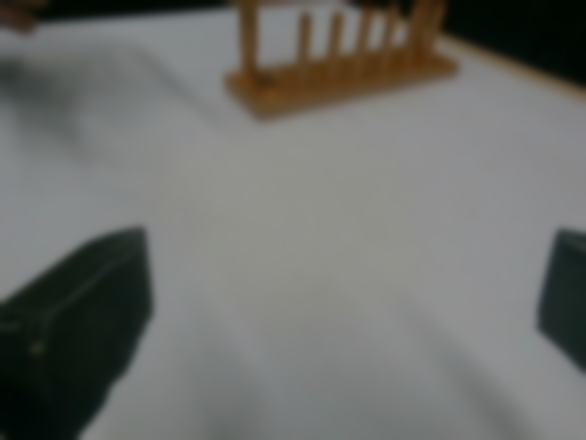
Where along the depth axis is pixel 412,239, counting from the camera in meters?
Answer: 0.226
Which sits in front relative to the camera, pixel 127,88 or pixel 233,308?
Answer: pixel 233,308
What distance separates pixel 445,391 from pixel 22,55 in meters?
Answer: 0.464
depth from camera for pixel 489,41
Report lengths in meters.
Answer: 1.485
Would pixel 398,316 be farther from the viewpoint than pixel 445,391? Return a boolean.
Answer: true
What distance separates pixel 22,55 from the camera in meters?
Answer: 0.395
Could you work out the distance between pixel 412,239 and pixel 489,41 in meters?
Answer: 1.589
